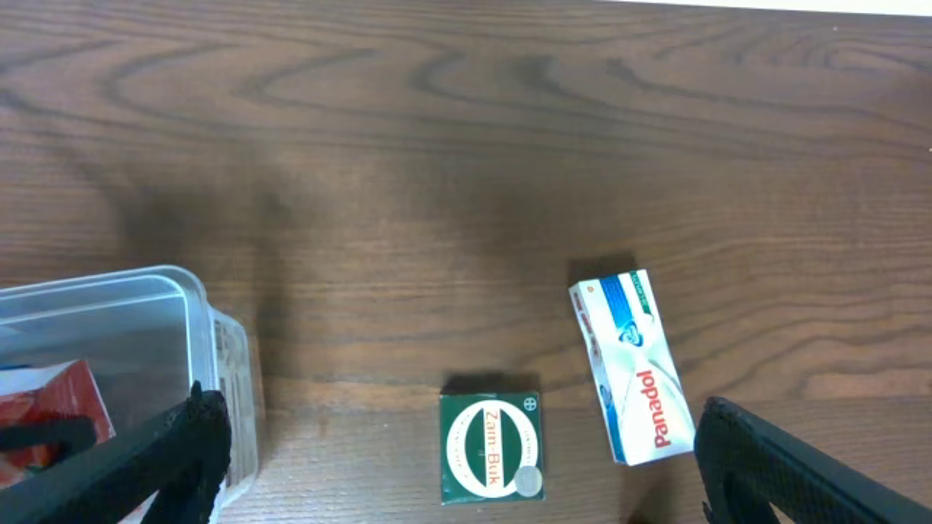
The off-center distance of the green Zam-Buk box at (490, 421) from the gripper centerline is 0.6 inches to the right.
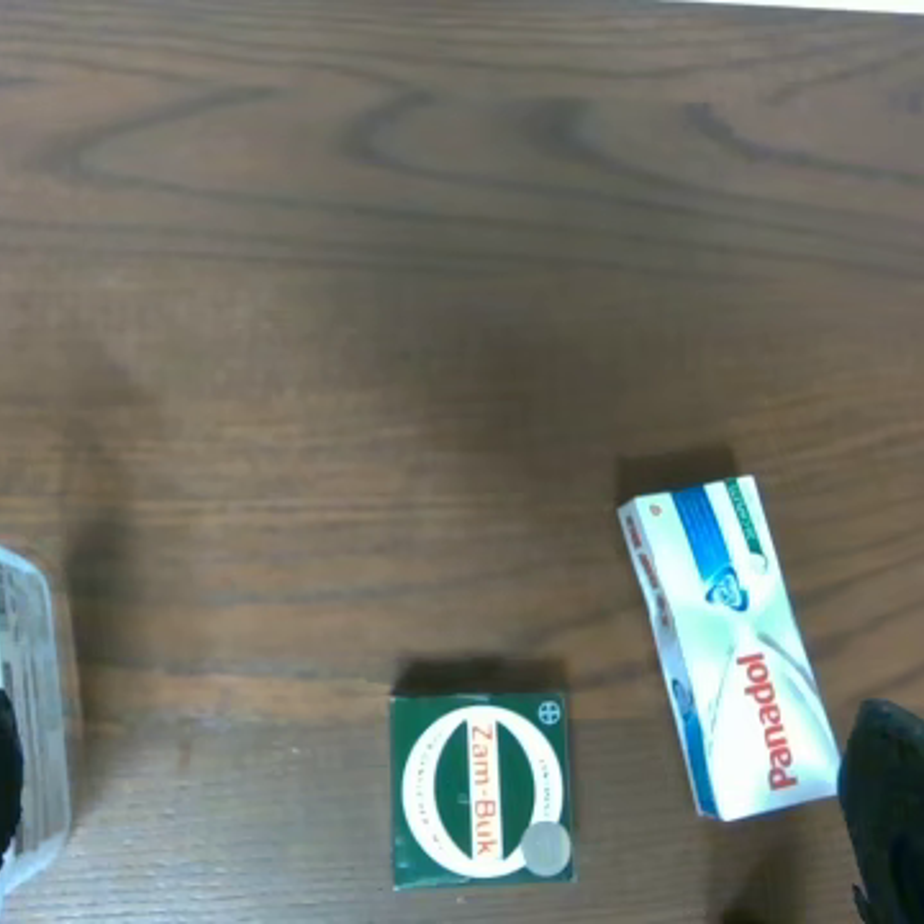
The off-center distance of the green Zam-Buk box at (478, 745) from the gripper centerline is 0.6 inches to the right.
